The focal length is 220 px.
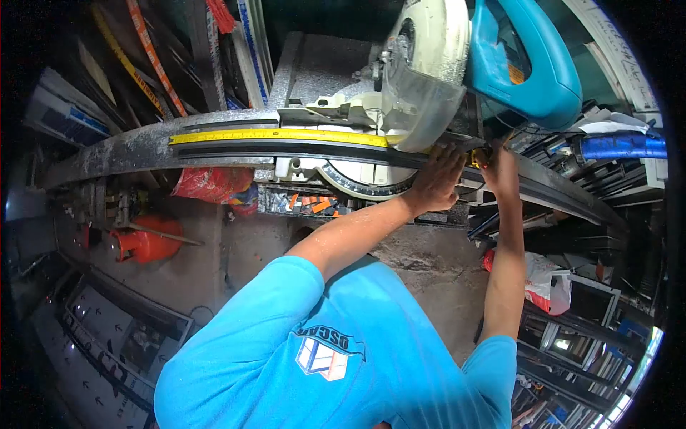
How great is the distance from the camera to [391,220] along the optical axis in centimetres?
37.7

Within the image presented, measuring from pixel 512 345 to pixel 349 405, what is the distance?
294 millimetres

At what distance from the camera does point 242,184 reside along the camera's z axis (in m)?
0.967

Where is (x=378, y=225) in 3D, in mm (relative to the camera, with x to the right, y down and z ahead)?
(60, -4, 361)

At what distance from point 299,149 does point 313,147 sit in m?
0.033

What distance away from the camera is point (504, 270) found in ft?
1.053

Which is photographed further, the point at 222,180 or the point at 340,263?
the point at 222,180

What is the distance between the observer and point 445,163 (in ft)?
1.416

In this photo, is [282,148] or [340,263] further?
[282,148]

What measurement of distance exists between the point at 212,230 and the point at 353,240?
130.0 cm

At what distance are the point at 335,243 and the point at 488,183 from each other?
0.320 metres

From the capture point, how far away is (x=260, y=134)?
16.45 inches

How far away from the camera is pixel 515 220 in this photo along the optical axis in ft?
1.049

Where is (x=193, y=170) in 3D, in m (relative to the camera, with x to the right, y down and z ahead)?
(-0.593, -0.228, 0.708)

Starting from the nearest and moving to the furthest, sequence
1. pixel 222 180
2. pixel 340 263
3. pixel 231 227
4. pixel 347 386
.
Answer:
pixel 347 386
pixel 340 263
pixel 222 180
pixel 231 227

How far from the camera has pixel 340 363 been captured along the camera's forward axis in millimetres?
184

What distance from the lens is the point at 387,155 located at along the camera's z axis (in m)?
0.471

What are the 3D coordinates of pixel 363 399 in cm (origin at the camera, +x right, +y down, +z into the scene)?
(1.9, 15.6, 15.5)

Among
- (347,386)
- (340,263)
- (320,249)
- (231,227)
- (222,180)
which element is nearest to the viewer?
(347,386)

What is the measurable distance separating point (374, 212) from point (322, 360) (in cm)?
25.1

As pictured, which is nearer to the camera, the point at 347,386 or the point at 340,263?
the point at 347,386

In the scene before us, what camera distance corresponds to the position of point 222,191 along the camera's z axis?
0.860 metres

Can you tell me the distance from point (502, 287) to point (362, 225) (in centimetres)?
28.7
